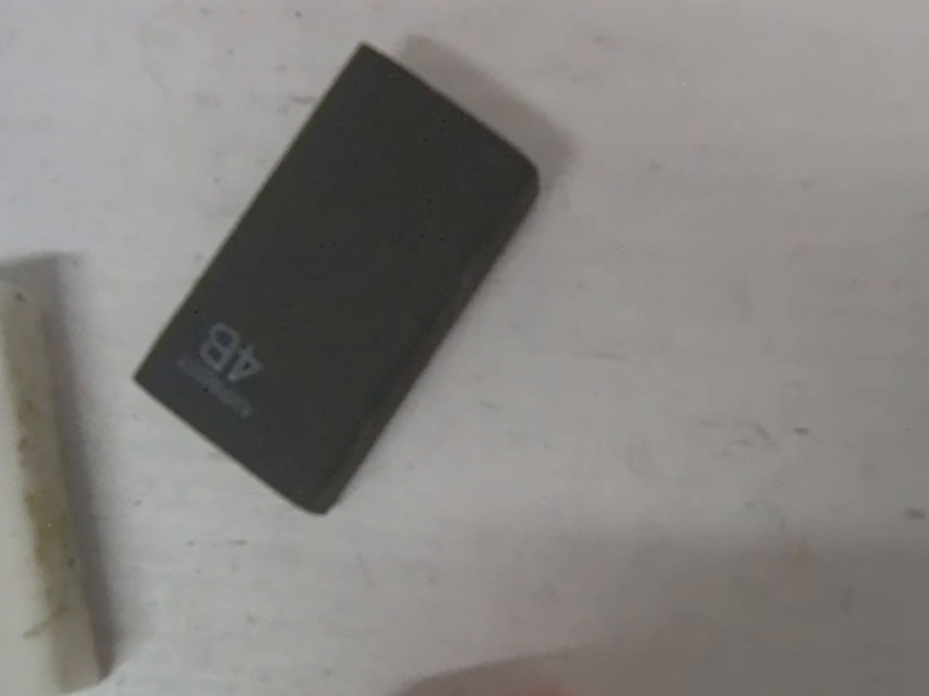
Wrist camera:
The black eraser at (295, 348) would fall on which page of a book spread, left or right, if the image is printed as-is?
left
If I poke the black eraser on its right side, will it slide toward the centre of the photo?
no
